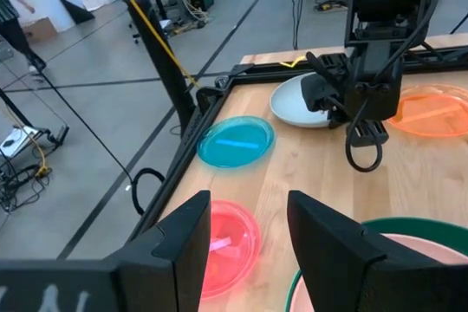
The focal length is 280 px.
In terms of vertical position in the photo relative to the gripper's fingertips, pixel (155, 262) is further down.
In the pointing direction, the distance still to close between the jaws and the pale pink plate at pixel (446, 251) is 14 centimetres.
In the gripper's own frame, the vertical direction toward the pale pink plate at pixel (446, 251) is down.
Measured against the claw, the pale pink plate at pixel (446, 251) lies right.
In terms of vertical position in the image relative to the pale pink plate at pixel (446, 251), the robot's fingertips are further up.
